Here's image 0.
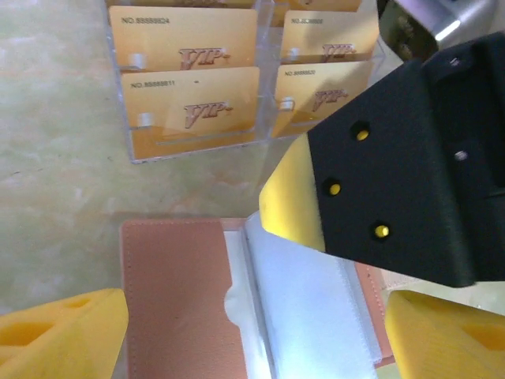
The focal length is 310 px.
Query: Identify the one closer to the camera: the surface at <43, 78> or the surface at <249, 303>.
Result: surface at <249, 303>
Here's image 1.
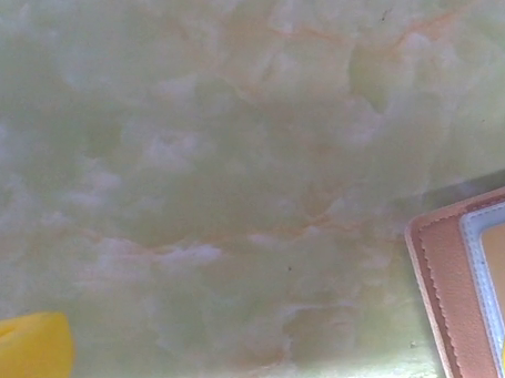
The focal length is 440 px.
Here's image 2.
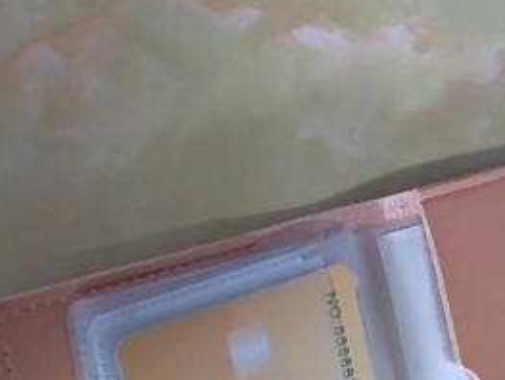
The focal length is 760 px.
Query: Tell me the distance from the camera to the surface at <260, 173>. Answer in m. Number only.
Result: 0.167
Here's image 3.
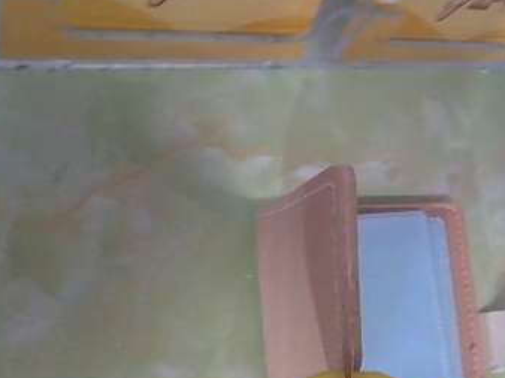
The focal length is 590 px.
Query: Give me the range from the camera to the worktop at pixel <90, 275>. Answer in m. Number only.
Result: 0.156
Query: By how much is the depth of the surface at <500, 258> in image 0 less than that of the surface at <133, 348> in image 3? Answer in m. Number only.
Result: 0.085
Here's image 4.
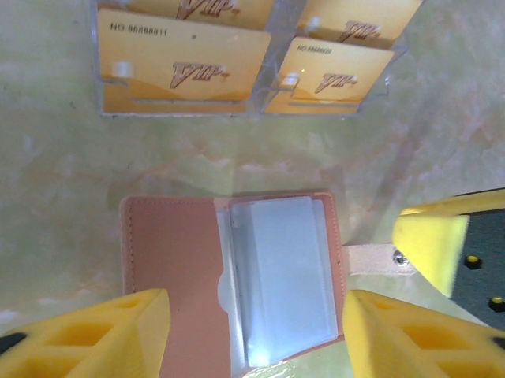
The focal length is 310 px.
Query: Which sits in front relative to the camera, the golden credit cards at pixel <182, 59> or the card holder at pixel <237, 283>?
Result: golden credit cards
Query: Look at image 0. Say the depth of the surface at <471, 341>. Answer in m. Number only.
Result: 0.061
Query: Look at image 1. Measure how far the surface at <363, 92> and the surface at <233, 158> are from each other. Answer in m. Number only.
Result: 0.044
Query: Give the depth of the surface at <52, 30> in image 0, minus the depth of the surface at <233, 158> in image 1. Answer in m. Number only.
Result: 0.099
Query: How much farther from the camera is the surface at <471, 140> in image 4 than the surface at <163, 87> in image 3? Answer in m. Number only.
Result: 0.161
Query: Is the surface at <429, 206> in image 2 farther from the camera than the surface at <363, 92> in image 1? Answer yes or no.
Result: Yes.
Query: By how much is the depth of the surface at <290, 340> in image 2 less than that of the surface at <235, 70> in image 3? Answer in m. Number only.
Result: 0.027
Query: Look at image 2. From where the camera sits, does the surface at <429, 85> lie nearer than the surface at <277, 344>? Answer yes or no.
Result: No.
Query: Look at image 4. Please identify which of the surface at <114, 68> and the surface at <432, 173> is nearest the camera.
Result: surface at <114, 68>
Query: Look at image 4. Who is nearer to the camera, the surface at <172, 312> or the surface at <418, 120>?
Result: surface at <172, 312>
